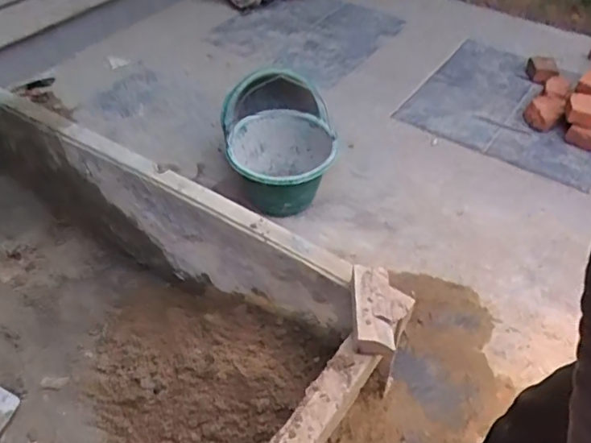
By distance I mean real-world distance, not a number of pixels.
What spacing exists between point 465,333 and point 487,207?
15.20 inches

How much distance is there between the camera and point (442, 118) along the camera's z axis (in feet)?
5.354

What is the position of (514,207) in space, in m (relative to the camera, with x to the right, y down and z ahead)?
(0.548, -0.035, 1.391)

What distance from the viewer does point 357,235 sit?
52.83 inches

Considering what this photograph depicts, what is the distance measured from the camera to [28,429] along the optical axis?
100.2 cm

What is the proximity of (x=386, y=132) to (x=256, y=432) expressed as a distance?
96.6cm

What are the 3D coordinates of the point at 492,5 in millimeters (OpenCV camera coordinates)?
(751, -825, 2124)

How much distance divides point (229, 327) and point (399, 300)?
35.0cm

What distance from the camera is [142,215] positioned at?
44.05 inches

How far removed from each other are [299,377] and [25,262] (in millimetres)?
739

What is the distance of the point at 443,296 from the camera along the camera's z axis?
3.992 feet

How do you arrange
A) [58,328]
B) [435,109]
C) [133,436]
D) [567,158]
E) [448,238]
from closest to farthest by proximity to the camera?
1. [133,436]
2. [58,328]
3. [448,238]
4. [567,158]
5. [435,109]

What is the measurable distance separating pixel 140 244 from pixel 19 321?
0.952 ft

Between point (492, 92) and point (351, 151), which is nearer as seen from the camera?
point (351, 151)

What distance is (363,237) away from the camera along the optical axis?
52.63 inches

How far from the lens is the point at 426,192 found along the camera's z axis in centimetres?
144.9

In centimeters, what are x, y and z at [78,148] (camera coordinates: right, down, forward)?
(-44.8, -15.0, 114.9)

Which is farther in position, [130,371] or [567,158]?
[567,158]

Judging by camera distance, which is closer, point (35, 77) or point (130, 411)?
point (130, 411)

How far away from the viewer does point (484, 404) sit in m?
1.054

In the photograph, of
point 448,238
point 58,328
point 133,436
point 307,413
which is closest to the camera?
point 307,413

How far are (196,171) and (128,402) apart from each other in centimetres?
77.6

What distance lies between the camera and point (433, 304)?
3.928 feet
